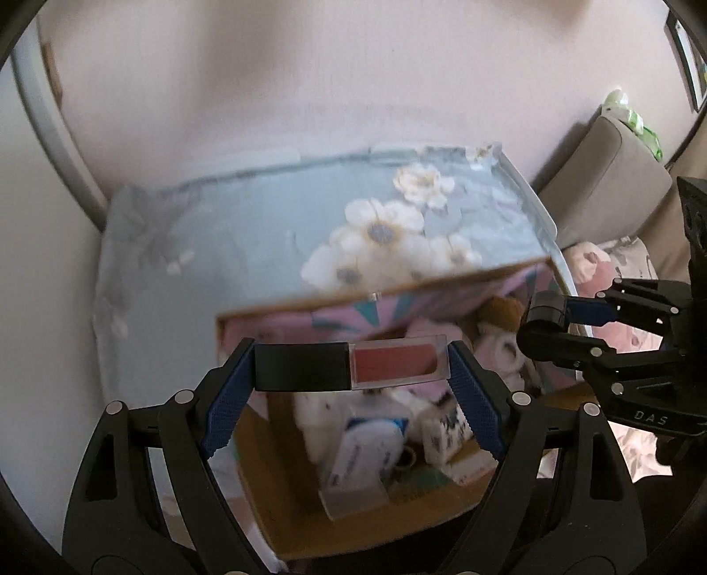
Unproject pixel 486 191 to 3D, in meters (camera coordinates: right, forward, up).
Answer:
(0.225, 0.404, 0.156)

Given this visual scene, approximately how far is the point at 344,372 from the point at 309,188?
1.004ft

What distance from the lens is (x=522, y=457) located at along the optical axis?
4.8 cm

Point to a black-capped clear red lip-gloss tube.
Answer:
(356, 367)

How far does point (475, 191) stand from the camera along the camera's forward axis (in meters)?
0.400

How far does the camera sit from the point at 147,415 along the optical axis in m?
0.060

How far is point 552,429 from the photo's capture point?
0.058 m

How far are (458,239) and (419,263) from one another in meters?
0.077

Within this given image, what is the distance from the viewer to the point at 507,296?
0.949 feet

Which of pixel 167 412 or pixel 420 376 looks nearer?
pixel 167 412

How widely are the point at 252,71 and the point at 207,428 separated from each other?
340 mm

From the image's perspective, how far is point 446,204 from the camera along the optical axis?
1.239ft

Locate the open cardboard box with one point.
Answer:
[371,526]

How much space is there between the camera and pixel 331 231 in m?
0.330

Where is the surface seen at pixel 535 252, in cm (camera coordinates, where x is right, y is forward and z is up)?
(29.3, 36.6, 5.0)

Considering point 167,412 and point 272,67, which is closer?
point 167,412

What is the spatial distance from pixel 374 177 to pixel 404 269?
152 millimetres

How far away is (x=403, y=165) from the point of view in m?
0.395

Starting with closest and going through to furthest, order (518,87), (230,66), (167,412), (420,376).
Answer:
(167,412)
(420,376)
(230,66)
(518,87)
